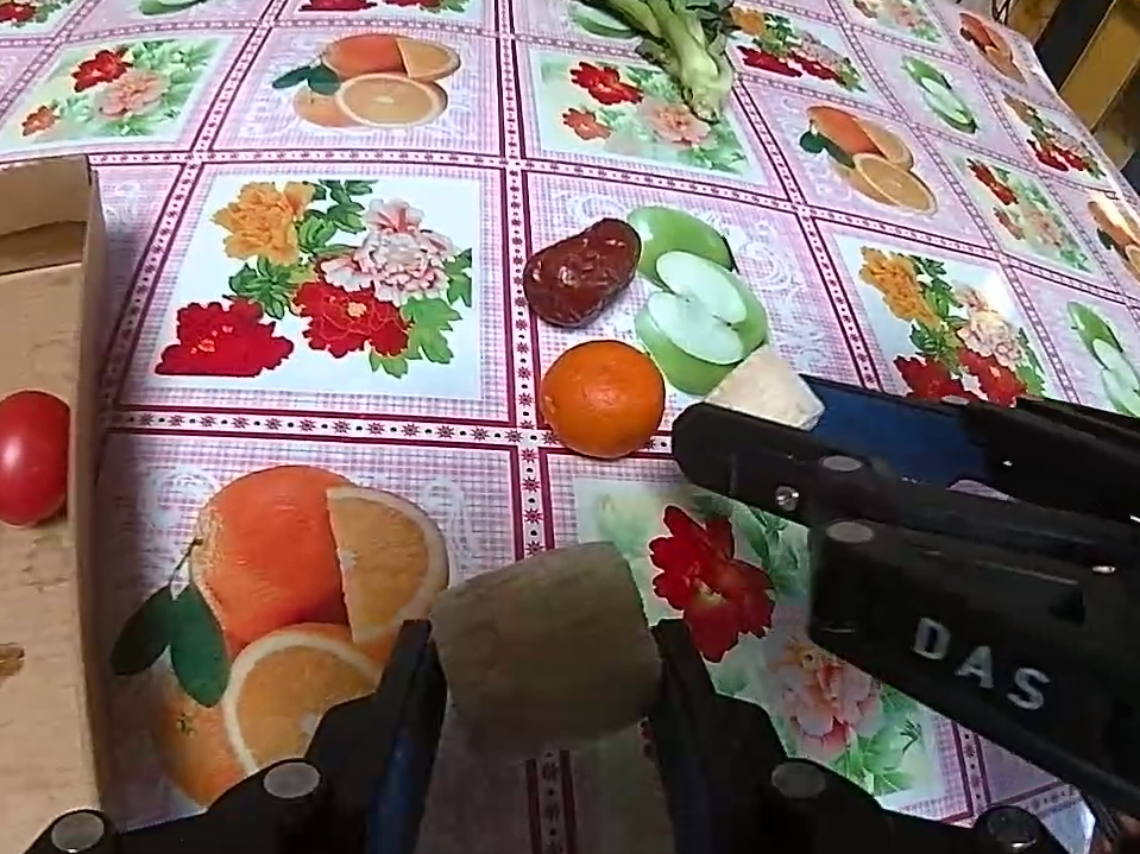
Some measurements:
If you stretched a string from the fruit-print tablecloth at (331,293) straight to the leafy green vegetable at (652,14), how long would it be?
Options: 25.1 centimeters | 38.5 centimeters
25.1 centimeters
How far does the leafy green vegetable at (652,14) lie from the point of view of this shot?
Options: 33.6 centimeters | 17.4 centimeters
33.6 centimeters
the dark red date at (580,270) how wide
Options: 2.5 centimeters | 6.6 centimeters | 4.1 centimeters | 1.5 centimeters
2.5 centimeters
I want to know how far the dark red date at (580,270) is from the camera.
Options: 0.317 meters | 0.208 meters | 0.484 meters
0.208 meters
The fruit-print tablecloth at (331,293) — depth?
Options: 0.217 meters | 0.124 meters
0.217 meters
